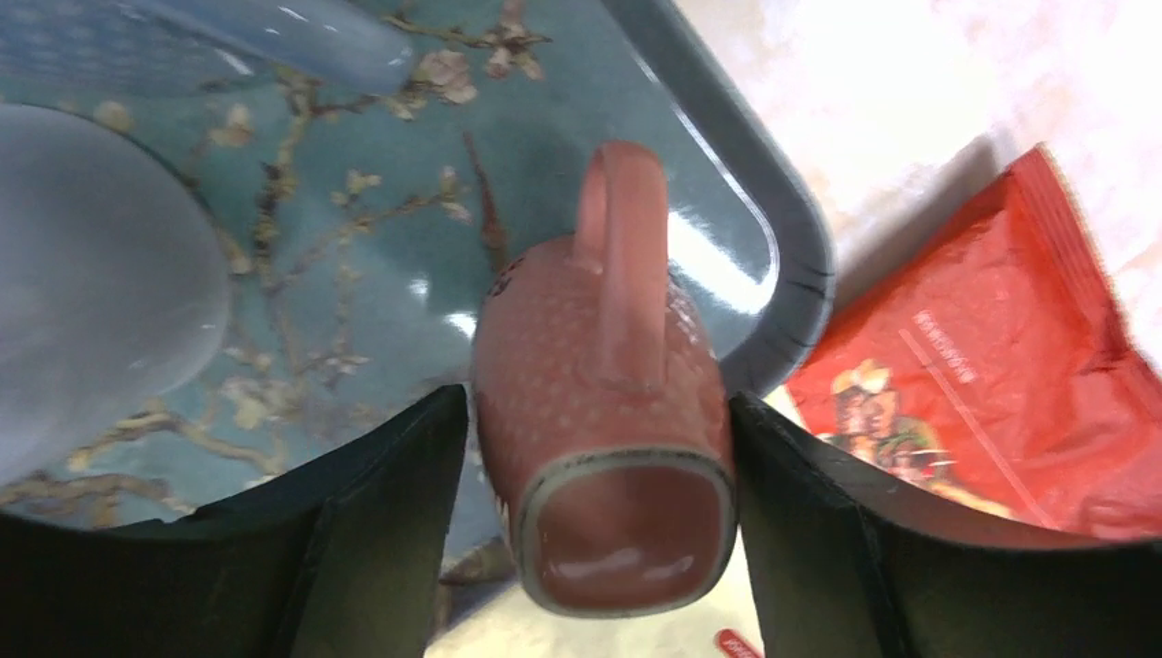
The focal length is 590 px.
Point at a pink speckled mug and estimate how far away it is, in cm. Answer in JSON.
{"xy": [603, 418], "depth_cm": 9.7}
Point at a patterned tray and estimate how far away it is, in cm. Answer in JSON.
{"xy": [336, 181], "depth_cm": 16.3}
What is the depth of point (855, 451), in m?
0.198
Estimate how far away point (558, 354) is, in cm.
10.8
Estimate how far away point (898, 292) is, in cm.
17.8
